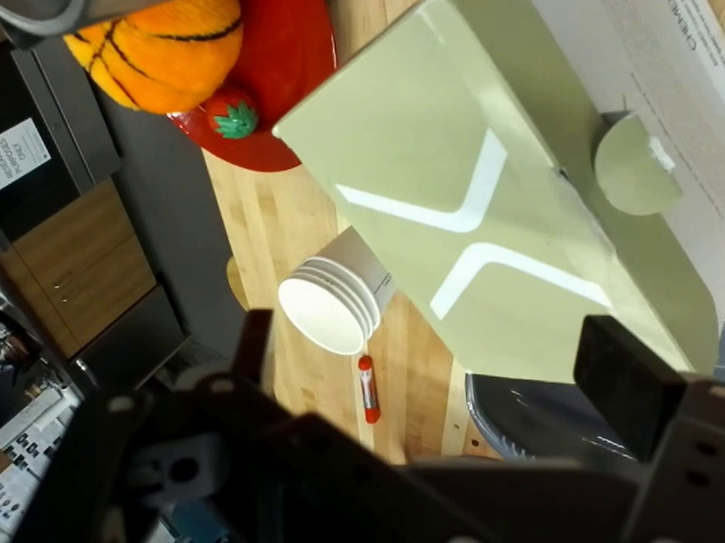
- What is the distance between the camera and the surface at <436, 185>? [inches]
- 8.0 inches
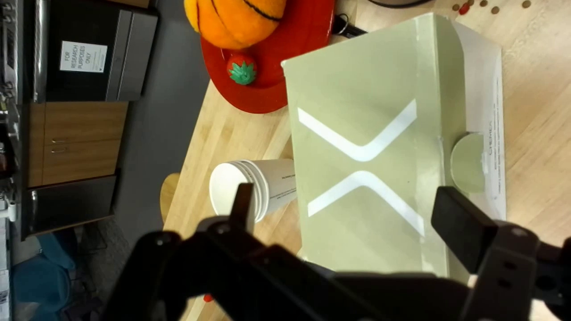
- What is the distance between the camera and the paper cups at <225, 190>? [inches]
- 15.3 inches
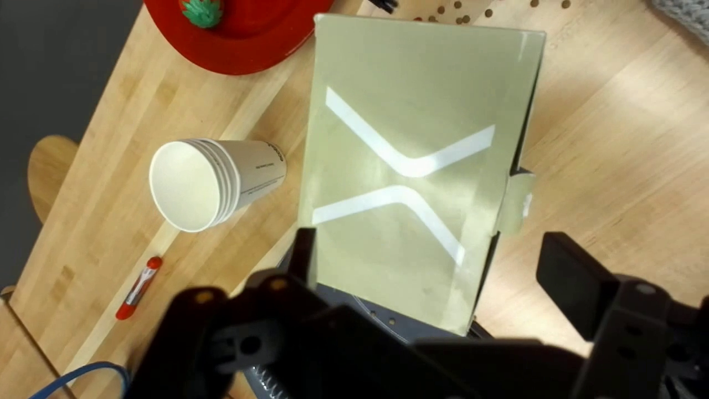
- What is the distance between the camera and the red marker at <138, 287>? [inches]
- 22.5 inches
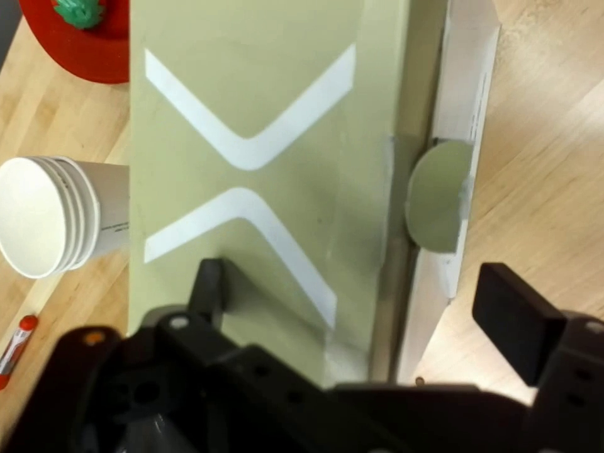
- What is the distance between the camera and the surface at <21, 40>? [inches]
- 17.3 inches
